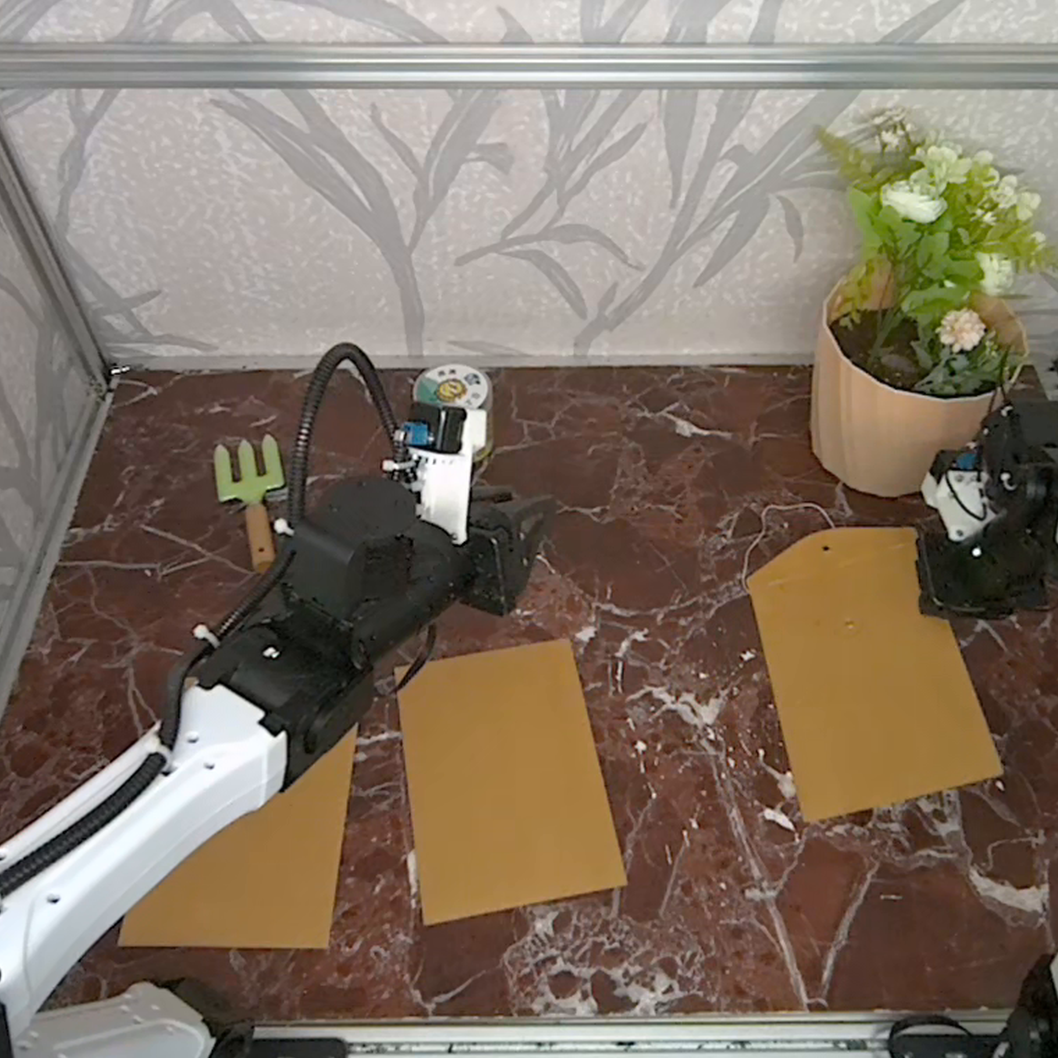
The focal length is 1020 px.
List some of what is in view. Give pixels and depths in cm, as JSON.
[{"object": "green artificial plant", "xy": [947, 241], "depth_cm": 92.8}]
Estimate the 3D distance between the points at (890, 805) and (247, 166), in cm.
87.5
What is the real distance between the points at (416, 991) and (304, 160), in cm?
78.2
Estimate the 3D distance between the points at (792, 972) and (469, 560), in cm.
43.4
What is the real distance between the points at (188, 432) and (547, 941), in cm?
67.7
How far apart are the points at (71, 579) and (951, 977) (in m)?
0.885
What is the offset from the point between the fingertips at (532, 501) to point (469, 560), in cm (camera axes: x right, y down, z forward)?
-4.2, 3.5, -8.6
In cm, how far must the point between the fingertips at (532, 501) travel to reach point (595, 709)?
26.7
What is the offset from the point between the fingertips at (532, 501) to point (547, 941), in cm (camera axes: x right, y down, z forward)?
1.2, 35.5, 4.6
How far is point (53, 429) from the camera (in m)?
1.191
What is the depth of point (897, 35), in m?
0.970
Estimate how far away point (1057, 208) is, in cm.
111.4
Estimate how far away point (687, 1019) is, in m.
0.798
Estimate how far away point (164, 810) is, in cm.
49.6
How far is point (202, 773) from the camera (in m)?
0.516
